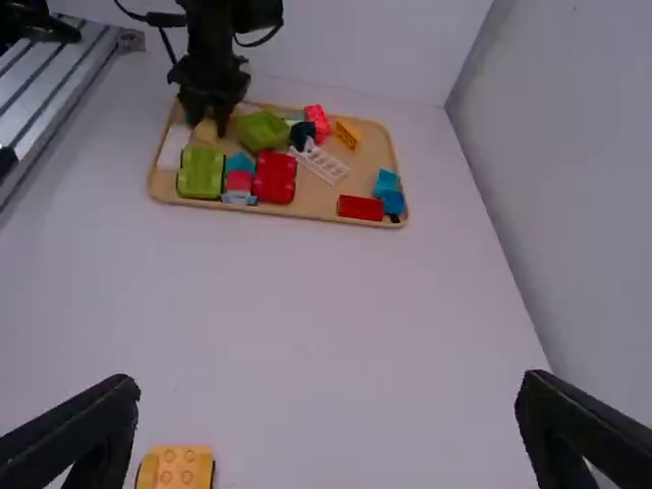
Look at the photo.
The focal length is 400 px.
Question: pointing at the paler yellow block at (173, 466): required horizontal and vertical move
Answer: Left: 12.7 cm, down: 22.7 cm

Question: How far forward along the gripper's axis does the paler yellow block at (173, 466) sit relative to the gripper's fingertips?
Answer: Roughly 14.2 cm

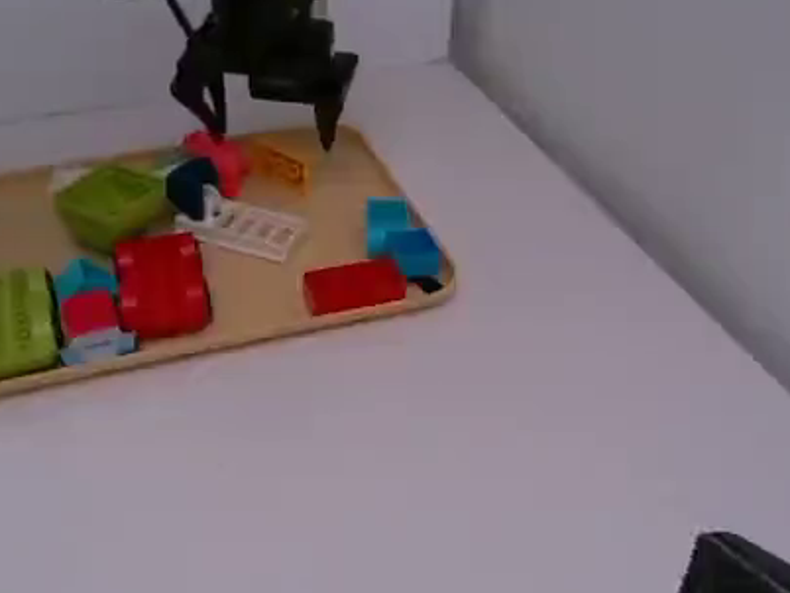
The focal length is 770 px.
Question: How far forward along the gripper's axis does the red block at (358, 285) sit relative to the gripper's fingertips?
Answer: Roughly 40.7 cm

